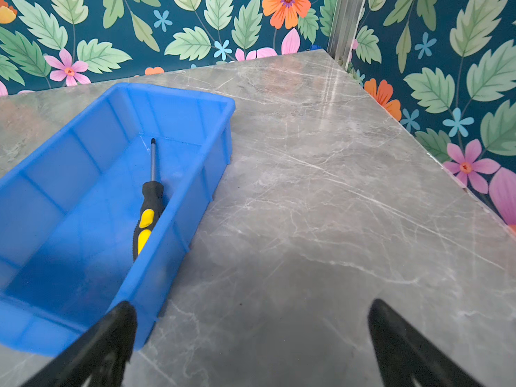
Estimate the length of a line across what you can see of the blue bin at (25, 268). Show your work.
Actual span: about 20.7 cm
Edges: (4, 344), (124, 83)
Span in the image = sqrt((124 - 4)^2 + (344 - 83)^2) = 287 px
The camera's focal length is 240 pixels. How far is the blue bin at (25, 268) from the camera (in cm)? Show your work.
Distance = focal length * actual span / span in the image = 240 * 20.7 / 287 = 17.3 cm
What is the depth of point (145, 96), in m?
0.236
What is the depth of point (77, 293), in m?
0.171
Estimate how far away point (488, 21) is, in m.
0.227
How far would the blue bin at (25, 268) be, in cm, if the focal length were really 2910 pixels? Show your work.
Distance = focal length * actual span / span in the image = 2910 * 20.7 / 287 = 209.9 cm
